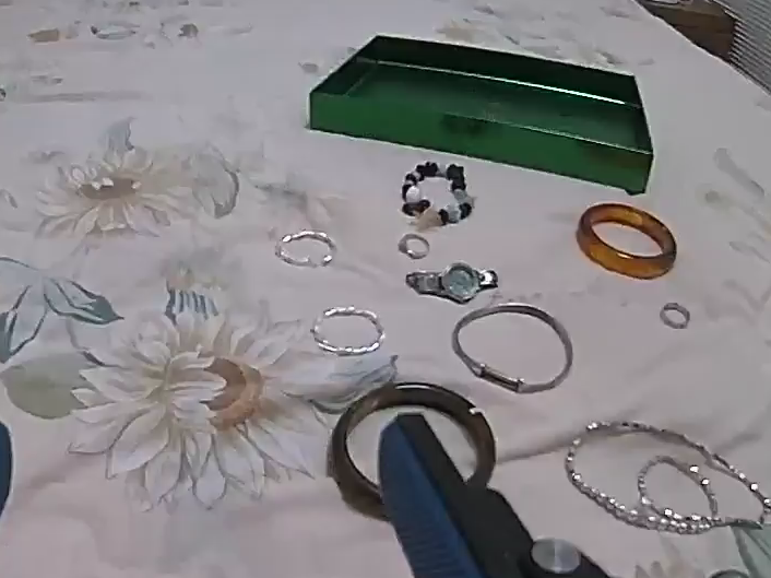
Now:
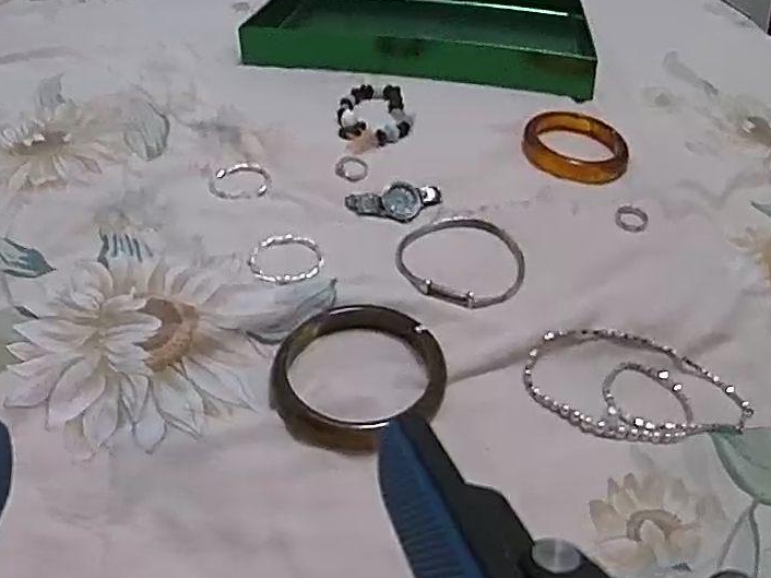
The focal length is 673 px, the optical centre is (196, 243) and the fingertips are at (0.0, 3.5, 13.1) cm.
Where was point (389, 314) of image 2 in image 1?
[445, 393]
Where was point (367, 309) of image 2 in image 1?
[425, 387]
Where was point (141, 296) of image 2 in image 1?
[207, 355]
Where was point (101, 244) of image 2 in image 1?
[167, 298]
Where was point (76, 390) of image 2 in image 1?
[140, 441]
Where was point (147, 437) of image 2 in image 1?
[207, 494]
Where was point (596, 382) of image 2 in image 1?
[632, 473]
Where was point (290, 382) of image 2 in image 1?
[348, 450]
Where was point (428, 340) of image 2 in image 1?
[480, 422]
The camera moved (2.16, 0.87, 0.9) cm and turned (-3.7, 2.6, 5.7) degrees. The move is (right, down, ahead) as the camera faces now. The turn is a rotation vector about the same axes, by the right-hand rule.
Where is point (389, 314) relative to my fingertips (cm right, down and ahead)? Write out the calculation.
Same point in image 1: (445, 393)
Lens distortion: too large to triangulate
Estimated depth ≈ 30.0 cm
Right of the camera ≈ 8.9 cm
Down from the camera ≈ 3.3 cm
From the fingertips = (right, down, depth) - fingertips = (8.9, 3.3, 30.0) - (0.0, 3.5, 13.1) = (8.9, -0.2, 16.9) cm
Between the fingers? no
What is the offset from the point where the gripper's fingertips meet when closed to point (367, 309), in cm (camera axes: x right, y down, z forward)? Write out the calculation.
Same point in image 1: (425, 387)
Lens distortion: too large to triangulate
Estimated depth ≈ 30.5 cm
Right of the camera ≈ 7.9 cm
Down from the camera ≈ 3.1 cm
From the fingertips = (right, down, depth) - fingertips = (7.9, 3.1, 30.5) - (0.0, 3.5, 13.1) = (7.9, -0.4, 17.4) cm
Between the fingers? no
